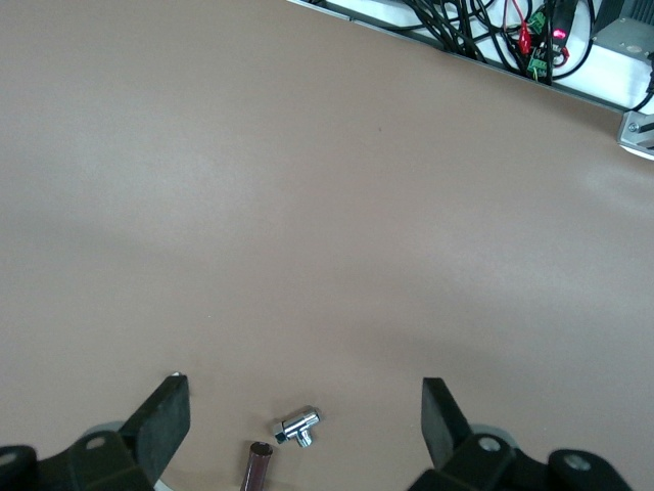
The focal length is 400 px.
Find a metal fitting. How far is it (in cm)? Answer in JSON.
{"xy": [296, 427], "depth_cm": 49.6}
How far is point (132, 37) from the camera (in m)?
0.478
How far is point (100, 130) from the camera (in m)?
0.483
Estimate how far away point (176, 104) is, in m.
0.485
